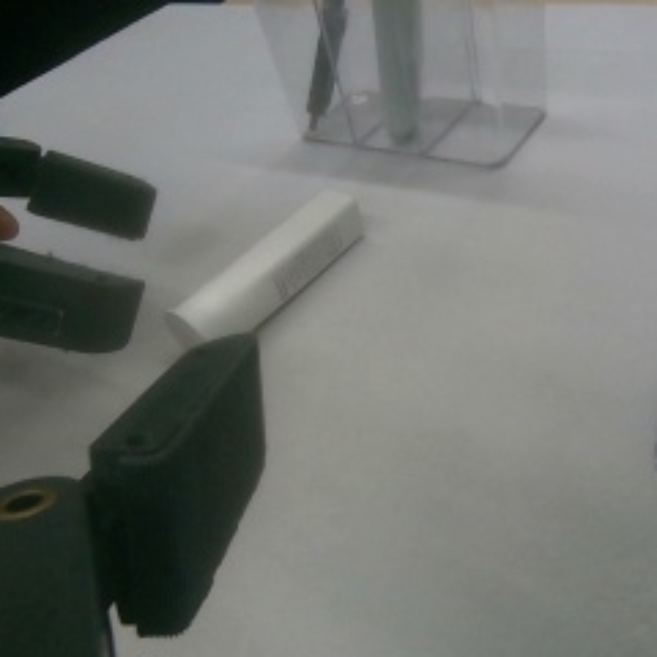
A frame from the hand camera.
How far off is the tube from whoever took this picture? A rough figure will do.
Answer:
227 millimeters
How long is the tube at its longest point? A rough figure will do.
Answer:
91 millimeters
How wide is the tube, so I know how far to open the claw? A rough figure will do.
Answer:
25 millimeters
